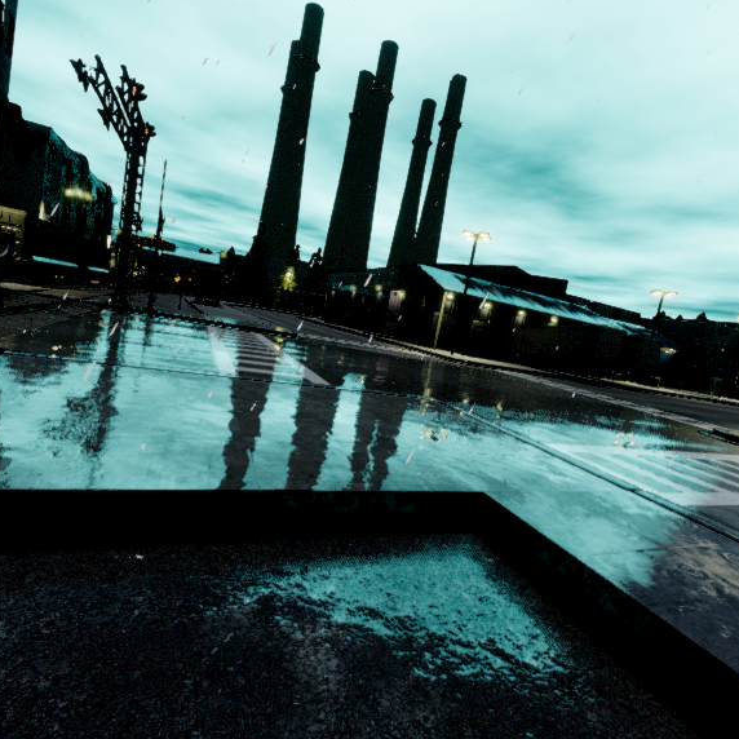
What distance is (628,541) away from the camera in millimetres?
4015

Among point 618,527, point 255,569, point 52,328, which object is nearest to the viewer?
point 255,569

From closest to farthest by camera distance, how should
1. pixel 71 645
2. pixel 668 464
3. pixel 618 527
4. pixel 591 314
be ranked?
pixel 71 645 → pixel 618 527 → pixel 668 464 → pixel 591 314

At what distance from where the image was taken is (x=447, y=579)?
3.65 metres

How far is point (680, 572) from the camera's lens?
358 centimetres

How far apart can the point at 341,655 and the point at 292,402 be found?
4830 mm

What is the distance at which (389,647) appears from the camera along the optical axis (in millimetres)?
2761

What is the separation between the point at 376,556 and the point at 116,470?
2392 millimetres

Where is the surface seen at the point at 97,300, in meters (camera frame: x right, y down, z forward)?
(-14.63, -3.71, 22.06)

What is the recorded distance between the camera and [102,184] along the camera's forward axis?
68.5 m

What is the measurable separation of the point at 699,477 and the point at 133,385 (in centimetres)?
1064

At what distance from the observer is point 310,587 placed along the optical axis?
3.21 m

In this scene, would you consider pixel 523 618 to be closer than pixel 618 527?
Yes

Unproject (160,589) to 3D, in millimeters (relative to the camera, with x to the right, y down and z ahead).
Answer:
(-1463, 1543, 2884)

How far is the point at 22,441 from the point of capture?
12.2 ft

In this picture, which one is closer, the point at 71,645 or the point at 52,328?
the point at 71,645

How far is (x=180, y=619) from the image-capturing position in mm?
2662

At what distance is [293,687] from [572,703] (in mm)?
1740

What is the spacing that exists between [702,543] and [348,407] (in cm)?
513

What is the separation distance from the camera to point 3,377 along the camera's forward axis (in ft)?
18.0

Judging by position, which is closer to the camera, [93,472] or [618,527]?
[93,472]

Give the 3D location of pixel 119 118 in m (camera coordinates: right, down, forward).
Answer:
(-11.23, -11.27, 18.40)

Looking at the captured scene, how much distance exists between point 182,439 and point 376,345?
1100 inches
